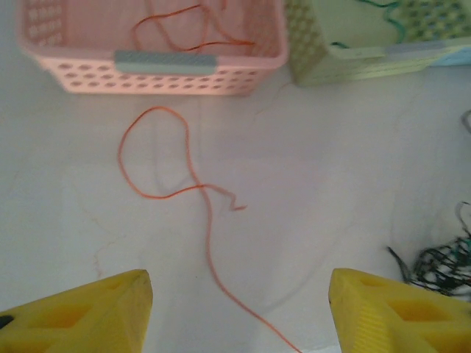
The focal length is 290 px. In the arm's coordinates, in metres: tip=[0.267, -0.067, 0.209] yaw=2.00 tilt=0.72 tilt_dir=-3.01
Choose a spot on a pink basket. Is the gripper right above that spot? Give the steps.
Pink basket: pixel (74, 37)
Going straight down, the gripper lands at: (190, 259)
Error right in the image ≈ -0.124 m
Error up in the image ≈ 0.221 m
Image right, in the arm's axes = (cos(yaw), sin(yaw)) = (cos(2.00), sin(2.00)) = (-0.416, 0.909)
Image up, in the arm's axes = (-sin(yaw), cos(yaw)) = (-0.909, -0.416)
Move = error right × image right + error up × image up = -0.124 × (-0.416, 0.909) + 0.221 × (-0.909, -0.416) = (-0.149, -0.205) m
New position = tip + move = (0.267, -0.067) + (-0.149, -0.205) = (0.118, -0.272) m
Distance to move = √((-0.149)² + (-0.205)²) = 0.253 m
Lined up (within 0.02 m)? 0.253 ≥ 0.02, so no
